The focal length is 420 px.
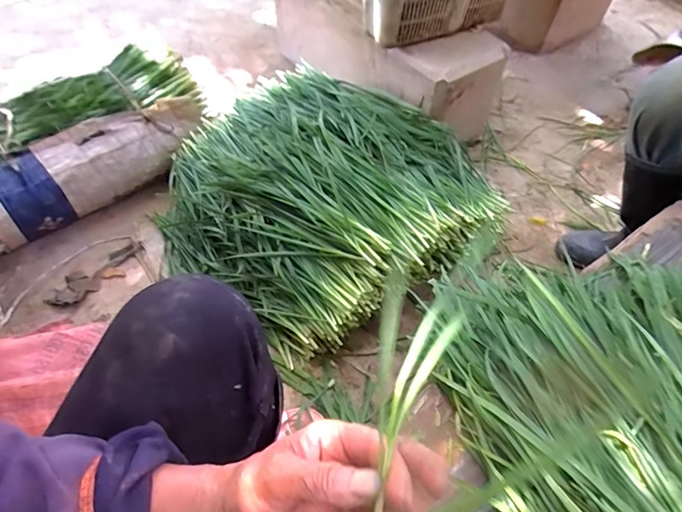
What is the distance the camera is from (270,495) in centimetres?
23.4

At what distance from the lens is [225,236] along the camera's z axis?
2.881 ft

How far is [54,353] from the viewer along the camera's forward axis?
72.9 centimetres

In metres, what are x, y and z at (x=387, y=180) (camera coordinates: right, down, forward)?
(0.096, -0.158, 0.867)

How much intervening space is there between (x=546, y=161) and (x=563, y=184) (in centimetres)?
10.6

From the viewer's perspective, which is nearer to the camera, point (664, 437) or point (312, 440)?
point (312, 440)

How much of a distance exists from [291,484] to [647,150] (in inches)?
32.91

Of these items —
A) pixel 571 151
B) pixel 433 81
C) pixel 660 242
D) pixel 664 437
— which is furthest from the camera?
pixel 571 151

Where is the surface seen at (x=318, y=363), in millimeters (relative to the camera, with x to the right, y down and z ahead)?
(-45, 215, 835)

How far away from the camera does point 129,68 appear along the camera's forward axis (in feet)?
4.252

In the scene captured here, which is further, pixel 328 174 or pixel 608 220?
pixel 608 220

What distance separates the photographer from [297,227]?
0.818m

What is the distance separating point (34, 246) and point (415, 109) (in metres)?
1.039

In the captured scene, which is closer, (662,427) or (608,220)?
(662,427)

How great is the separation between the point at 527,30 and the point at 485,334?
5.321 ft

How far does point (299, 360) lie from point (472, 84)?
2.800ft

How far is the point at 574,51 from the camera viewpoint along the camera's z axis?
1756mm

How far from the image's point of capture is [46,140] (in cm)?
97.1

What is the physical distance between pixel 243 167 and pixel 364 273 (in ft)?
1.273

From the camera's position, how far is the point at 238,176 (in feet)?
2.921

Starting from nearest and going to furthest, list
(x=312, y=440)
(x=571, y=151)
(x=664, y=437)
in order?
(x=312, y=440)
(x=664, y=437)
(x=571, y=151)

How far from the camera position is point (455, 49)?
3.669 feet

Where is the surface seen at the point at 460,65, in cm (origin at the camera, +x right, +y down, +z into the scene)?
(31.2, -49.7, 108.4)
